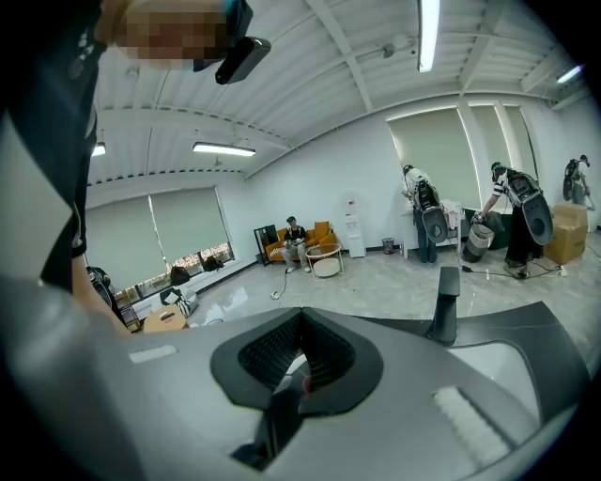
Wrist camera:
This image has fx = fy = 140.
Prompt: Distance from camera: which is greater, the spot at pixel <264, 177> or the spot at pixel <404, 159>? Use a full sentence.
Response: Comparing the spot at pixel <404, 159> and the spot at pixel <264, 177>, the more distant object is the spot at pixel <264, 177>.

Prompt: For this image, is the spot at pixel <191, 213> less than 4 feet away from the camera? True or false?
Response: False

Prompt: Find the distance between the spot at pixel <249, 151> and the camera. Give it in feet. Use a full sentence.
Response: Seen from the camera, the spot at pixel <249, 151> lies at a depth of 7.2 feet.

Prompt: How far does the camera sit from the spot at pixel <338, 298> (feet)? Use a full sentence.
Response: From where the picture was taken, the spot at pixel <338, 298> is about 5.3 feet away.

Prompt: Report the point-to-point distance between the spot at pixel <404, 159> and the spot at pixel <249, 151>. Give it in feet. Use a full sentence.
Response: The real-world distance between the spot at pixel <404, 159> and the spot at pixel <249, 151> is approximately 9.0 feet.

